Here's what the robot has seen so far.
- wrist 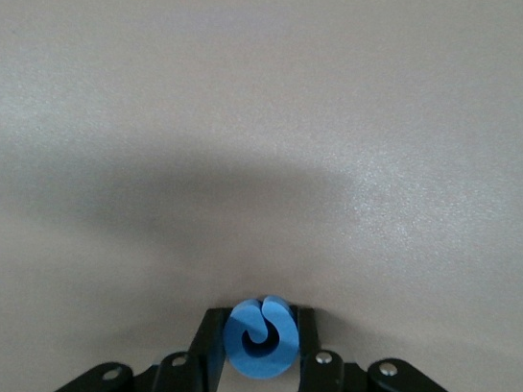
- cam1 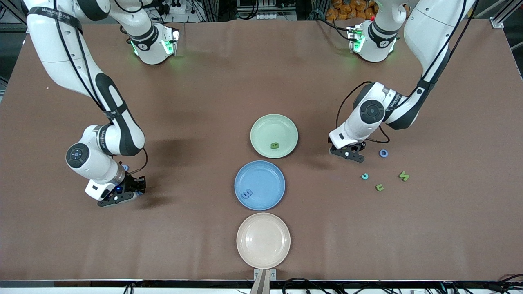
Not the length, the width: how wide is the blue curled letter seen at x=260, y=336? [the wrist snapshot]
Around 30 millimetres across.
